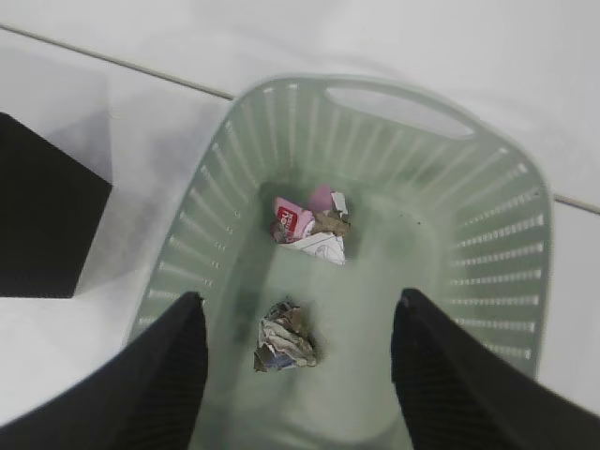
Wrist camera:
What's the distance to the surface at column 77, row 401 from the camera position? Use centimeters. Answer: 7.1 cm
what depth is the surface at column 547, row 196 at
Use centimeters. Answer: 19.6 cm
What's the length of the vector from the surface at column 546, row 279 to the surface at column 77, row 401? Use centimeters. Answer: 18.0 cm
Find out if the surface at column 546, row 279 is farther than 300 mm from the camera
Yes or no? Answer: no
